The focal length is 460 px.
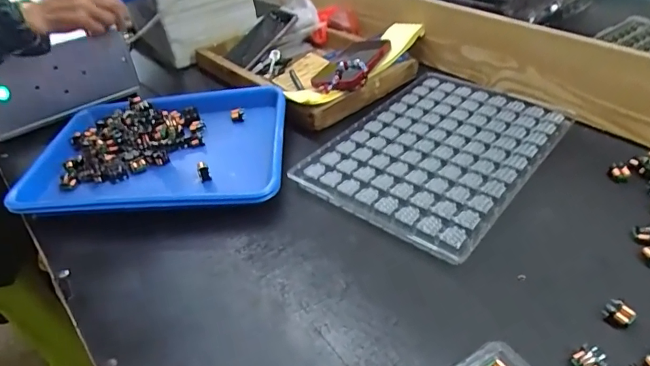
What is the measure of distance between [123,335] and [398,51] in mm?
606

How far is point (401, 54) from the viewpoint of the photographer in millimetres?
783

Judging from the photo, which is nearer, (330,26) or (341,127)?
(341,127)

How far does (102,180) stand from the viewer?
609 mm

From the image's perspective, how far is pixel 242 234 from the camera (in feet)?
1.765

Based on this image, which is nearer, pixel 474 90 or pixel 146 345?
pixel 146 345

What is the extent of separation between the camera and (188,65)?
91.8 cm

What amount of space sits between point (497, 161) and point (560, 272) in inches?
6.77

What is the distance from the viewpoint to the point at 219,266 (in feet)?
1.609

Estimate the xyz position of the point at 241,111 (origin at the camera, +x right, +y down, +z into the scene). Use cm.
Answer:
(-12.6, -10.8, 68.9)

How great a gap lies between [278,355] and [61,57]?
22.77 inches

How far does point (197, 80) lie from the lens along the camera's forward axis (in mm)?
929

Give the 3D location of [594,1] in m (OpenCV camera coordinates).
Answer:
(0.580, -0.391, 0.984)

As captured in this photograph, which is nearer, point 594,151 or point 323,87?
point 594,151

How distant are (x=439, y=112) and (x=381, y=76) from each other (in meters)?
0.120

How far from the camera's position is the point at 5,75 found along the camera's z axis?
24.92 inches

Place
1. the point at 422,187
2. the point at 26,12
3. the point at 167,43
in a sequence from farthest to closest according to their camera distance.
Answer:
1. the point at 167,43
2. the point at 26,12
3. the point at 422,187

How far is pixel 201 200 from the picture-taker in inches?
20.93

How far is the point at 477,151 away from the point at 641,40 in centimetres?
46.0

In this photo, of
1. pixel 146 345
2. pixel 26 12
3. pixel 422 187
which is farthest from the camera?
pixel 26 12

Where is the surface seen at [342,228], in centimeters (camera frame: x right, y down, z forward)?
(2.0, 5.3, 52.8)

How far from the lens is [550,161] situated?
579 millimetres

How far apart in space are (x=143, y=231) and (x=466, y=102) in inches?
19.35
